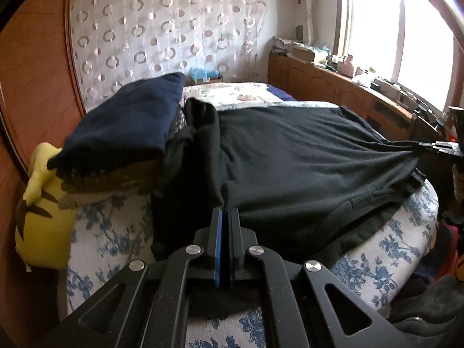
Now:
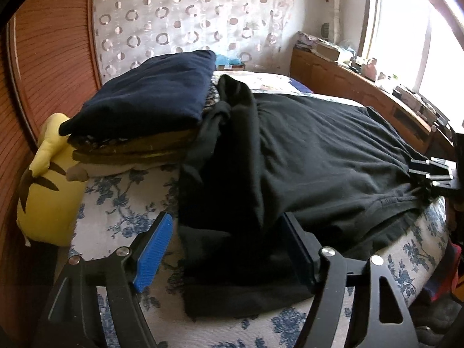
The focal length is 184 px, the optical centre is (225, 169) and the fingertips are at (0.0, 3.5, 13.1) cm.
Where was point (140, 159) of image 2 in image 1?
[119, 186]
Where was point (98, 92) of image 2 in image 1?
[80, 122]
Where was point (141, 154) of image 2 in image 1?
[120, 182]
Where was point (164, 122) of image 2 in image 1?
[135, 154]
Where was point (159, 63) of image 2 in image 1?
[131, 92]
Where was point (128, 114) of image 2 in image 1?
[103, 150]
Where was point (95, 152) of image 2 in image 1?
[80, 183]
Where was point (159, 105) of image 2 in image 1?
[129, 140]
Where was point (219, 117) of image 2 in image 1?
[183, 143]
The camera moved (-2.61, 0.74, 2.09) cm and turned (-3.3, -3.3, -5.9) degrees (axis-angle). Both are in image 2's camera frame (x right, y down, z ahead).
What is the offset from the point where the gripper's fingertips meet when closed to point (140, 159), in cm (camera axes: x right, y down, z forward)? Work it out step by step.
Same point in image 1: (119, 186)
Lens distortion: too large to triangulate
Depth by eye ≈ 16.7 cm
Right of the camera ≈ -8.4 cm
Down from the camera ≈ -1.1 cm
Offset = (right, down, depth) - fingertips = (-8.4, -1.1, 16.7) - (0.0, 3.5, 13.1) = (-8.4, -4.6, 3.6) cm
Between the fingers? no
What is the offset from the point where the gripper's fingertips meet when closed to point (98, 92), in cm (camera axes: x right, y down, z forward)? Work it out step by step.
Same point in image 1: (80, 122)
Lens distortion: too large to triangulate
Depth by eye ≈ 20.2 cm
Right of the camera ≈ -18.5 cm
Down from the camera ≈ -11.3 cm
Offset = (right, down, depth) - fingertips = (-18.5, -11.3, 20.2) - (0.0, 3.5, 13.1) = (-18.5, -14.8, 7.1) cm
Between the fingers? no
